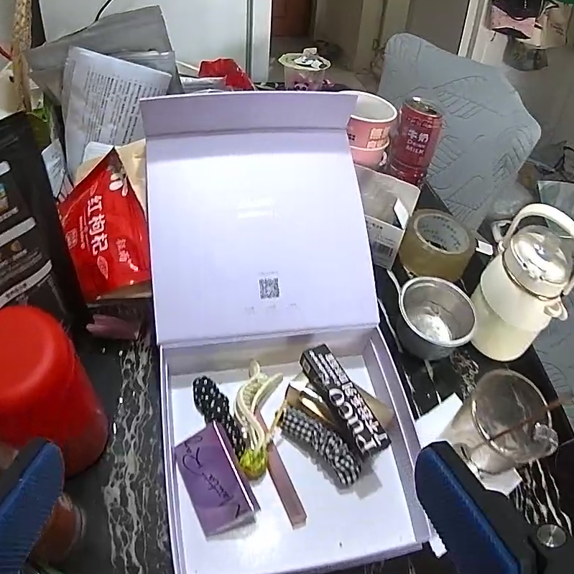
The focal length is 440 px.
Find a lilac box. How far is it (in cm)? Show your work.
Location: (258, 242)
Opposite edges: (158, 345), (378, 321)
Span in pixels = √((378 - 158)² + (345 - 321)²) = 221 px
Actual span ≈ 21.8 cm
Distance from the camera = focal length · actual span / span in pixels = 440 · 21.8 / 221 = 43.4 cm
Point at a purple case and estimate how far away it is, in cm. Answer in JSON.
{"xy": [223, 501], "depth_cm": 34.8}
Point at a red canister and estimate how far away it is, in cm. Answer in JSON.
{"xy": [19, 375], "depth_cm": 28.5}
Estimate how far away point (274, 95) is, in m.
0.40
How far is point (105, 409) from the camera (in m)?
0.43
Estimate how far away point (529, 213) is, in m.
0.36
